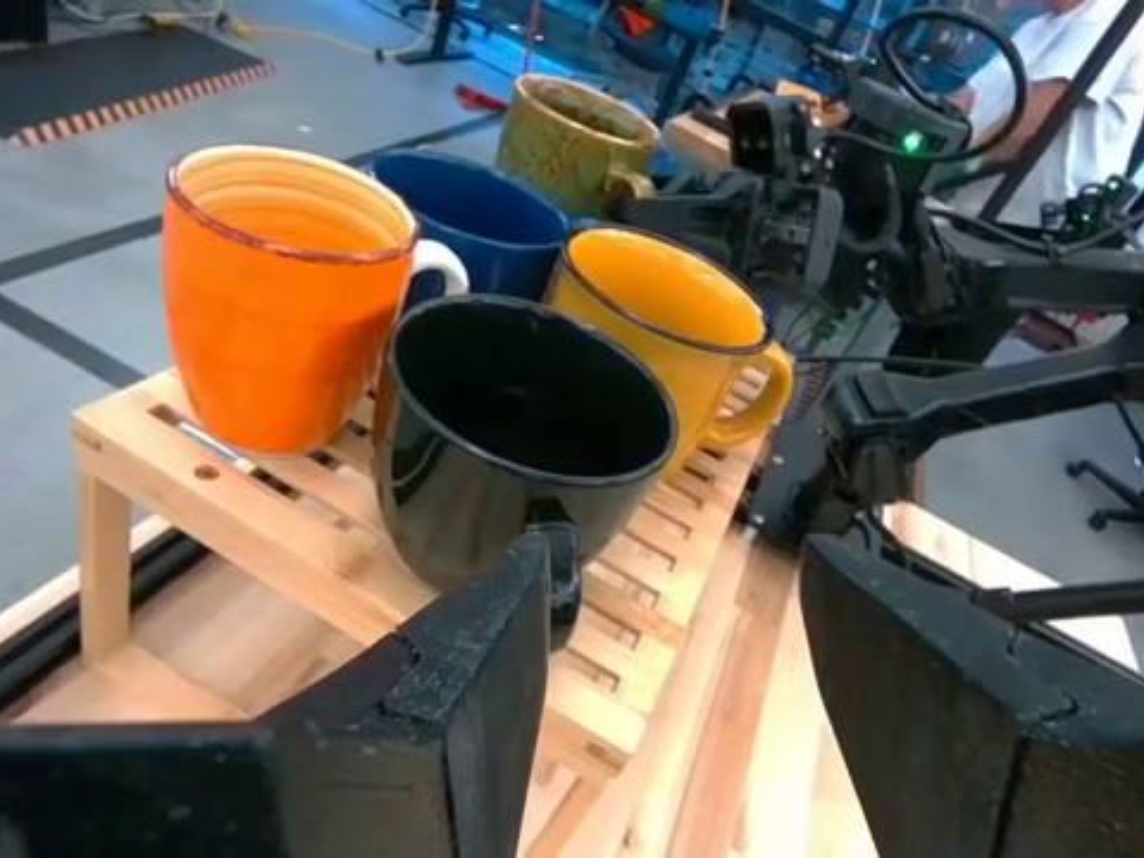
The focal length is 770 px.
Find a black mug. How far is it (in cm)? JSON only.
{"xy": [520, 442], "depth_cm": 32.8}
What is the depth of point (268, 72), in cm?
365.9
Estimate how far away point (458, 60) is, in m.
4.96
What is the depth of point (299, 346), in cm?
28.5
